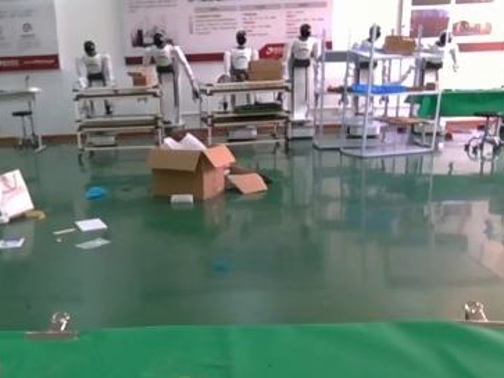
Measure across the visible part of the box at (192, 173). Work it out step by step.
Physical size ~ 57.6 cm
Opposite edges: (152, 173), (224, 173)
Size in pixels = 224 - 152 = 72 px
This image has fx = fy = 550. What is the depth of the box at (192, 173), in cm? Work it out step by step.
Distance from the camera = focal length * physical size / size in pixels = 550 * 57.6 / 72 = 440.0 cm
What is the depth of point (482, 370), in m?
0.629
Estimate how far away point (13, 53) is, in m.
6.691
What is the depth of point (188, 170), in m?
4.195
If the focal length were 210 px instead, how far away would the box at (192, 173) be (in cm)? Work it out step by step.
Distance from the camera = focal length * physical size / size in pixels = 210 * 57.6 / 72 = 168.0 cm
